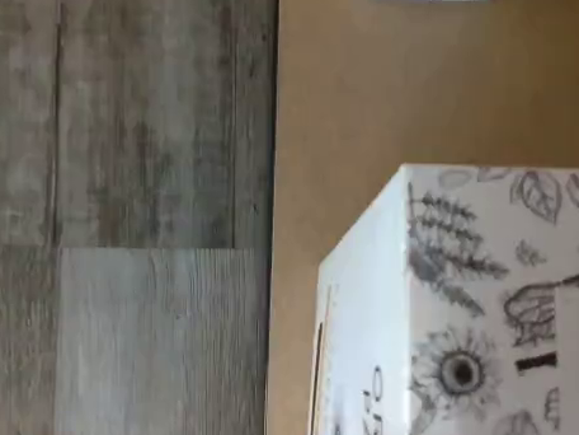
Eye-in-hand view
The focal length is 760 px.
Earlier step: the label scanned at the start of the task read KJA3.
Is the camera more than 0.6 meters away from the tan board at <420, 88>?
nope
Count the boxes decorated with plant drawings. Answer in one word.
One
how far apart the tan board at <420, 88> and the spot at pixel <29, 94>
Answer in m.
0.194 meters
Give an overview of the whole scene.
A white box printed with dark botanical drawings, including leaves and a flower, sits at the lower right on a plain tan surface. To the left is a floor of weathered grey-brown wood-look planks. A small part of a pale object is just visible at the top edge.
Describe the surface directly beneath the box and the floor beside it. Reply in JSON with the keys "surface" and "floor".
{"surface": "plain tan or brown board-like surface", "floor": "grey-brown wood-look planks"}
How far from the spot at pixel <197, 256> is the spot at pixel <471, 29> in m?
0.167 meters
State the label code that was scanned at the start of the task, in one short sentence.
The scanned label code was KJA3.
